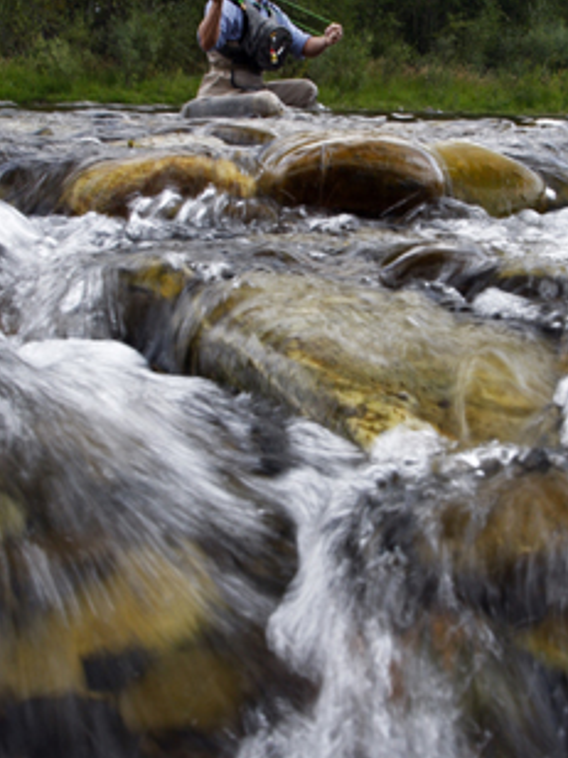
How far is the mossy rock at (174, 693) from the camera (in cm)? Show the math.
Endpoints: (117, 696), (243, 696)
Real span ≈ 23.8 cm
Span in the image = 243 - 117 = 126 px
Focal length ≈ 770 px
Depth = focal length · real span / span in the image = 770 · 23.8 / 126 = 145.4 cm
